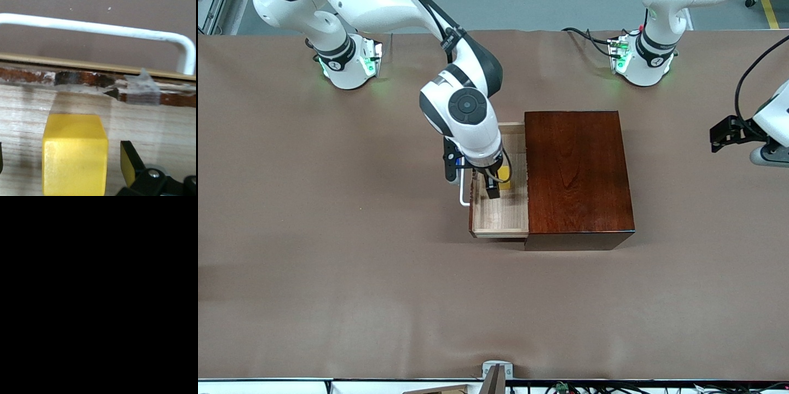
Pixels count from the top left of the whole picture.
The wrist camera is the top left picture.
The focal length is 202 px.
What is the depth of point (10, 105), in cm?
18.9
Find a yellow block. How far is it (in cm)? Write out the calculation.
Location: (74, 161)
Edges: (41, 154), (108, 154)
Apparent size = 108 - 41 = 67 px
True size: about 4.9 cm
Depth = focal length * true size / apparent size = 202 * 4.9 / 67 = 14.8 cm
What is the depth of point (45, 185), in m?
0.150
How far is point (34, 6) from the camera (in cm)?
28.2
